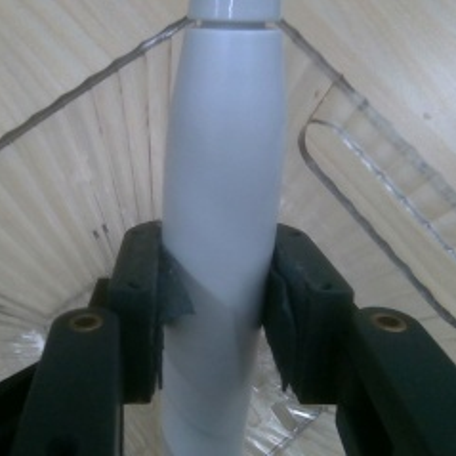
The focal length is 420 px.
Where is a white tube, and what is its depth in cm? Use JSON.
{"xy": [228, 107], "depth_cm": 7.8}
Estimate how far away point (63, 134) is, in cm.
19.5
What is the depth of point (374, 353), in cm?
6.2
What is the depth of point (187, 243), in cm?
8.6
